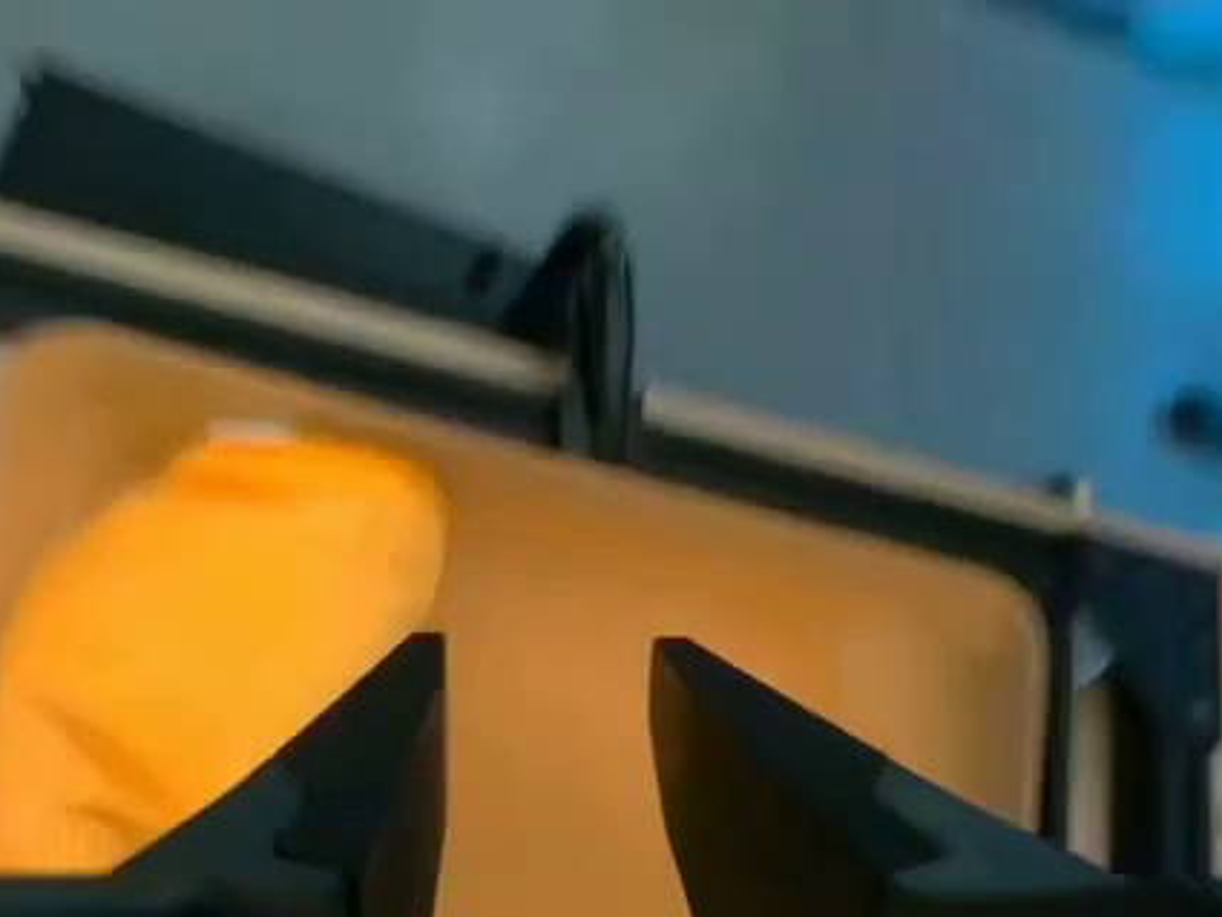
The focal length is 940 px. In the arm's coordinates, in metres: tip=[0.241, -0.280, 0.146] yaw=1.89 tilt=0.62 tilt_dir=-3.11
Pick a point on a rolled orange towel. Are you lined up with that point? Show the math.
Rolled orange towel: pixel (182, 674)
Going straight down, the gripper lands at: (407, 714)
Error right in the image ~ -0.059 m
Error up in the image ~ 0.009 m
Image right, in the arm's axes = (cos(yaw), sin(yaw)) = (cos(1.89), sin(1.89)) = (-0.314, 0.949)
Image up, in the arm's axes = (-sin(yaw), cos(yaw)) = (-0.949, -0.314)
Move = error right * image right + error up * image up = -0.059 * (-0.314, 0.949) + 0.009 * (-0.949, -0.314) = (0.010, -0.059) m
Target = tip + move = (0.241, -0.280) + (0.010, -0.059) = (0.251, -0.339) m
Length of the move = sqrt(0.010**2 + (-0.059)**2) = 0.060 m
Lined up (within 0.02 m)? 0.060 >= 0.02, so no
